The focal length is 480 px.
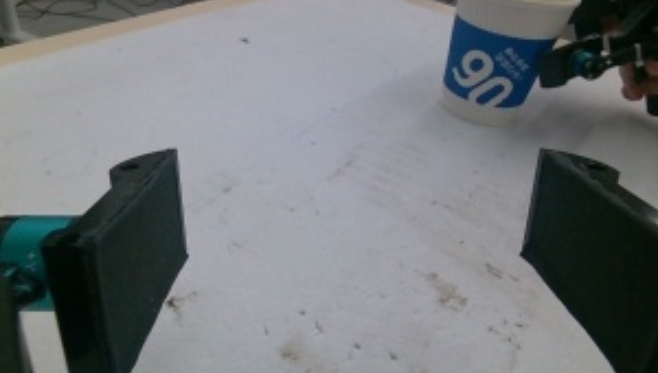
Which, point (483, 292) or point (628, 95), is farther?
point (628, 95)

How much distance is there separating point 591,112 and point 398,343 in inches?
11.85

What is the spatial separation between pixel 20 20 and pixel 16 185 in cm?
212.1

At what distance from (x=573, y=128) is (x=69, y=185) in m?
0.344

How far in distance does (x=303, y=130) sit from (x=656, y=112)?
275 millimetres

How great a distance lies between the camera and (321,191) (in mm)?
257

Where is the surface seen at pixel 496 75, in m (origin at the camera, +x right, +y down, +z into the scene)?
(0.112, -0.075, 0.320)

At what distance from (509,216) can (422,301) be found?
0.089m

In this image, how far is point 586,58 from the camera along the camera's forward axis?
295mm

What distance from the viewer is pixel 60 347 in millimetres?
165

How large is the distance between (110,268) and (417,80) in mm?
355

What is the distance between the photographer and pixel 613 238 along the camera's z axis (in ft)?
0.268

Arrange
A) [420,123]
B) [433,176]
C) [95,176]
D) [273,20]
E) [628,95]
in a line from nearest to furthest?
[95,176] < [433,176] < [420,123] < [628,95] < [273,20]

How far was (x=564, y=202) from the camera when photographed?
0.096m

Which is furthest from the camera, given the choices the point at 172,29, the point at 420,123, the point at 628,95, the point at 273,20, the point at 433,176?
the point at 273,20

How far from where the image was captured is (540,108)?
38.5cm

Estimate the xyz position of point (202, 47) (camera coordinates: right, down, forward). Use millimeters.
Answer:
(-106, -117, 392)

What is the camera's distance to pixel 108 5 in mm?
2164

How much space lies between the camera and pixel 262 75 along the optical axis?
1.183 feet

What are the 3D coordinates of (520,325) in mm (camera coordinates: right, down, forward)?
(80, 58, 204)

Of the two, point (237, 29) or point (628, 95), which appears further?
point (237, 29)

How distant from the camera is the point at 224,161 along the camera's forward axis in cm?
26.6

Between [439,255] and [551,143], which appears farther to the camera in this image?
[551,143]
